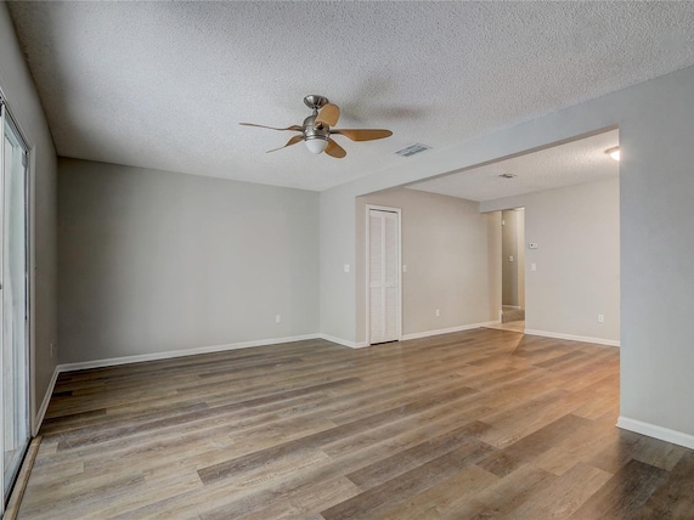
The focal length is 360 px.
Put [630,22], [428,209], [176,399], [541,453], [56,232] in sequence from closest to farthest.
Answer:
[630,22], [541,453], [176,399], [56,232], [428,209]

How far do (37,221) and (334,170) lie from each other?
3152 mm

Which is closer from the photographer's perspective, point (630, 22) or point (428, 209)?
point (630, 22)

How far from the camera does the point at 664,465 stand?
2090mm

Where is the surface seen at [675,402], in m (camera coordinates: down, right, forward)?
(0.96, 2.22, 2.35)

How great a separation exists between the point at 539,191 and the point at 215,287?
219 inches

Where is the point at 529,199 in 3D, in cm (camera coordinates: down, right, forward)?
(-108, 329, 638)

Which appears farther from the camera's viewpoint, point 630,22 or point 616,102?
point 616,102

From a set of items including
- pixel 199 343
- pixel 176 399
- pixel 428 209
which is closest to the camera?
pixel 176 399

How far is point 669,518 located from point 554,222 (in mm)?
5148

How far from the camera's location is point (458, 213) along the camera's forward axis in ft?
22.4

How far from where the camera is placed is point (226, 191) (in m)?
5.46

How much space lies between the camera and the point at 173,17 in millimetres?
1977

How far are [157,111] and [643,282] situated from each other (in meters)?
4.02

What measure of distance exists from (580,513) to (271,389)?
269 cm

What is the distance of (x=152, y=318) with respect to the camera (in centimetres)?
490

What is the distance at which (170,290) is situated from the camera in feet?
16.5

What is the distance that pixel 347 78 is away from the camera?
252 cm

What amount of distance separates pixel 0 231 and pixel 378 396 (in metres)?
2.88

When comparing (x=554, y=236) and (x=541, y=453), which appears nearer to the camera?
(x=541, y=453)

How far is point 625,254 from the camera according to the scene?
260 cm

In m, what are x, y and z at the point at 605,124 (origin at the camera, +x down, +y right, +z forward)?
(-1.04, 1.98, 2.68)

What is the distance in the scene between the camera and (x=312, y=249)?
6.27m
